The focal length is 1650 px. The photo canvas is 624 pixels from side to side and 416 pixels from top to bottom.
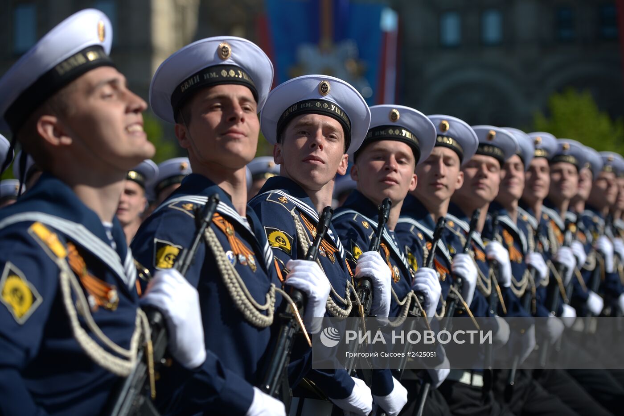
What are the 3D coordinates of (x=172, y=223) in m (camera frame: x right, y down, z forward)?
(-0.50, 0.06, 5.95)

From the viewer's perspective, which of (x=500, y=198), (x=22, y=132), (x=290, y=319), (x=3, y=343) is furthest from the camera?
(x=500, y=198)

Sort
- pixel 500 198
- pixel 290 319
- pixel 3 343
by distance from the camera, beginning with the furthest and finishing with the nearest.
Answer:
pixel 500 198, pixel 290 319, pixel 3 343

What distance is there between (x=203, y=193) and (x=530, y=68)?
209 ft

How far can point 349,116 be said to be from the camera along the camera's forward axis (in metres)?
8.62

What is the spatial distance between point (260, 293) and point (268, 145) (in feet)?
150

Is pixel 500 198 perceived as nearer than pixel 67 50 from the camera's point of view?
No

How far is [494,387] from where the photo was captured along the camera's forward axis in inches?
446

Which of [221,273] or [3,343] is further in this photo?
[221,273]

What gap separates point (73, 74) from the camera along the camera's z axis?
5.04 m

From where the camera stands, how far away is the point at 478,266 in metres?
11.4

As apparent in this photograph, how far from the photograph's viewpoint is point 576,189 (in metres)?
17.3

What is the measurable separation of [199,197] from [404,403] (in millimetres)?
2779

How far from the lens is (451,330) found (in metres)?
10.1

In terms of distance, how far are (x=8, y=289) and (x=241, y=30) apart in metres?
72.6

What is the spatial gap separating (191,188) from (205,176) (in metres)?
0.14

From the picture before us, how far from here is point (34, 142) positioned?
5102mm

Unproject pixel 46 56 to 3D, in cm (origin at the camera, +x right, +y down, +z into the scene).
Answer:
(-80, -45, 498)

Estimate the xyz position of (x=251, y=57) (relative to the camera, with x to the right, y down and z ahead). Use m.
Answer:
(-0.24, -0.61, 6.70)

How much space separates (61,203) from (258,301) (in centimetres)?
140

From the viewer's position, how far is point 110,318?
4.85 m

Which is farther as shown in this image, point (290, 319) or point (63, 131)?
point (290, 319)

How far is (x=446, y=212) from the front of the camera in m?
11.4
